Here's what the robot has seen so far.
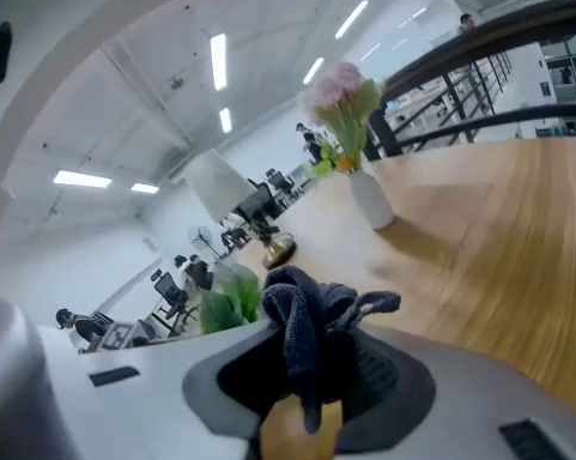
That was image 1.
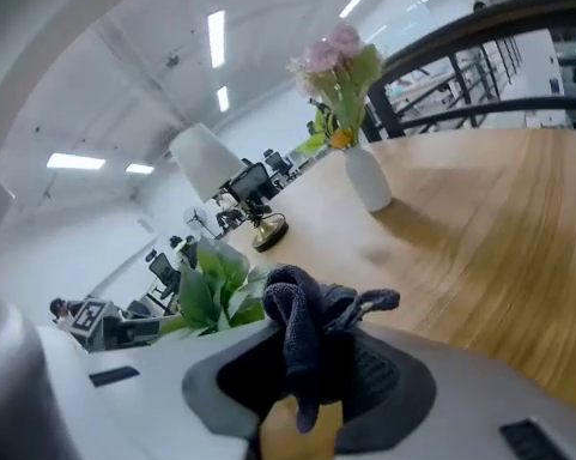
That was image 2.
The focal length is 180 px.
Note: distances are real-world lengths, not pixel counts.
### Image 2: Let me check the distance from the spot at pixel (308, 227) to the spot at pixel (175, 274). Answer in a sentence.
The distance separating the spot at pixel (308, 227) and the spot at pixel (175, 274) is roughly 364.0 centimetres.

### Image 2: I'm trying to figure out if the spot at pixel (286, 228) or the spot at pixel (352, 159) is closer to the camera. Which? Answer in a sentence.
Weighing the spot at pixel (286, 228) against the spot at pixel (352, 159) for camera distance, the nearer is the spot at pixel (352, 159).

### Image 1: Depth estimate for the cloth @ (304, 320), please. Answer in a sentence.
Along the camera's viewing axis, the cloth @ (304, 320) is 8.1 centimetres out.

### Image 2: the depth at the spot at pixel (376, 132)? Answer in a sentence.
The estimated depth of the spot at pixel (376, 132) from the camera is 72.4 centimetres.

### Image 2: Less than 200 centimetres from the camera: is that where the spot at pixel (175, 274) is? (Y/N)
N.

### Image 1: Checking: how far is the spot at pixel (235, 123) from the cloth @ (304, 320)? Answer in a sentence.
The Euclidean distance from the spot at pixel (235, 123) to the cloth @ (304, 320) measures 615.7 centimetres.

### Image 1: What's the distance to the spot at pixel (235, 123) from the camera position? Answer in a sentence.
From the lens, the spot at pixel (235, 123) is about 503.9 centimetres away.

